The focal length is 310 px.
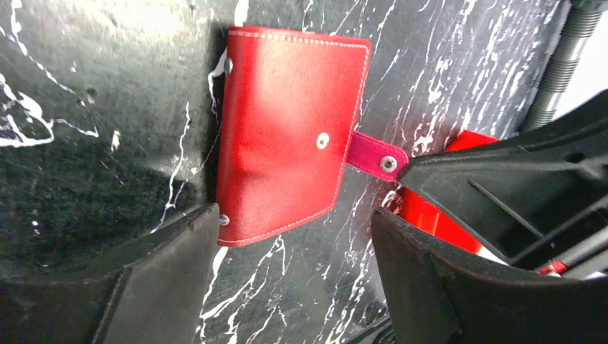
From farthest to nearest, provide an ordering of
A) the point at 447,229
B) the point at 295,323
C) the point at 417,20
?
the point at 447,229, the point at 295,323, the point at 417,20

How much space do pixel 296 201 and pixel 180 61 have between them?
9.2cm

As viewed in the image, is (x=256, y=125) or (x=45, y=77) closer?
(x=45, y=77)

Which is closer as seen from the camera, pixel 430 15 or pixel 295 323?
pixel 430 15

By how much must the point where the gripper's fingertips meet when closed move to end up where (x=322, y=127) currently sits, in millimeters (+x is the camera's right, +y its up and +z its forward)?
(15, 42, 14)

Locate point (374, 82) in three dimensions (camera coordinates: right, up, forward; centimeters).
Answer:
(5.4, 6.6, 21.9)

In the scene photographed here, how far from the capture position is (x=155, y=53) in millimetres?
114

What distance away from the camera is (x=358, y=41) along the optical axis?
0.508ft

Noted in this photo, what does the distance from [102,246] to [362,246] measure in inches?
9.65

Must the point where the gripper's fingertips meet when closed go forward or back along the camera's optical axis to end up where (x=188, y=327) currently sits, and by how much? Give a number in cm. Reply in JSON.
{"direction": "back", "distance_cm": 4.0}

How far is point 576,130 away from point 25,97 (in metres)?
0.239

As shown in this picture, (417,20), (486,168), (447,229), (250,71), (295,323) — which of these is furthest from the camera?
(447,229)

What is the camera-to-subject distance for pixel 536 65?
1.780ft

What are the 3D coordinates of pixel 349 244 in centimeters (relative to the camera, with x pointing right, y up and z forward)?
(4.9, -6.6, 29.6)

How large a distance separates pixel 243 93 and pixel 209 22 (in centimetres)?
3.1

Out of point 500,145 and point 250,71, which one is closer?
point 250,71

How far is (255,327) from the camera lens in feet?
0.779

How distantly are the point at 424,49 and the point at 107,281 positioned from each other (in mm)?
264

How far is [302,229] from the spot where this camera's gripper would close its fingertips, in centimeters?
8.3

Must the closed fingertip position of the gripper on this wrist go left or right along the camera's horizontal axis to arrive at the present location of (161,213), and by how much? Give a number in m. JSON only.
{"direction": "left", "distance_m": 0.061}

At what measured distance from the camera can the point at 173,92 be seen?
0.124 meters

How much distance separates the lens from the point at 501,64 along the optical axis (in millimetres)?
403

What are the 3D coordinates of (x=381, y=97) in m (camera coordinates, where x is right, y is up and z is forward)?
(0.063, 0.059, 0.233)

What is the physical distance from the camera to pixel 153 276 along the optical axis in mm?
83

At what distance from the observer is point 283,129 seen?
0.147m

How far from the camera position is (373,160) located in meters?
0.181

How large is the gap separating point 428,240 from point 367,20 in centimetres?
14.6
